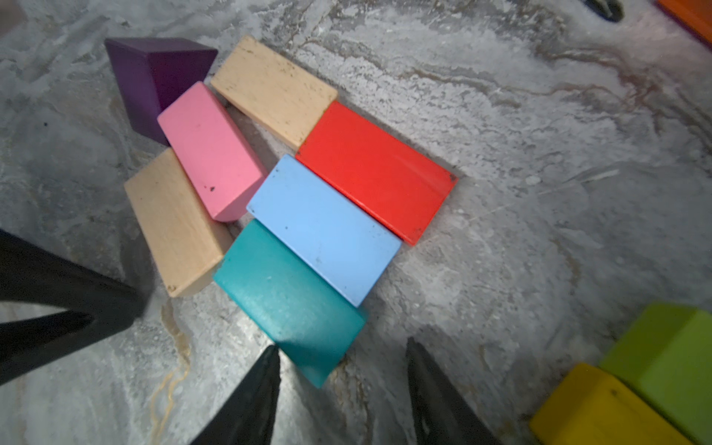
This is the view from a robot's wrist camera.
<question>How far is the pink brick @ [210, 154] in front of your fingers, counting only the gripper's forward direction? Use a full sentence.</question>
<answer>The along-axis distance from the fingertips to the pink brick @ [210, 154] works out to 4.8 centimeters.</answer>
<question>What's the horizontal offset of the pink brick @ [210, 154] from the tool tip in this view? Use a full sentence.</question>
<answer>To be in line with the pink brick @ [210, 154], the fingertips should slide 6.1 centimeters to the left.</answer>
<question>If we only count the gripper's forward direction, how far is the purple wedge @ [154, 76] from the fingertips? Use a full sentence.</question>
<answer>The along-axis distance from the fingertips to the purple wedge @ [154, 76] works out to 7.0 centimeters.</answer>
<question>If the end effector should aim straight at the purple wedge @ [154, 76], what in-plane move is needed? Use a full sentence.</question>
<answer>To point right at the purple wedge @ [154, 76], I need to shift 9.2 centimeters to the left and 9.1 centimeters up.</answer>
<question>in gripper-cam coordinates, is the pink brick @ [210, 154] an up move or a down move? Use a full sentence.</question>
<answer>In my own camera frame, to point at the pink brick @ [210, 154] I have to go up.</answer>
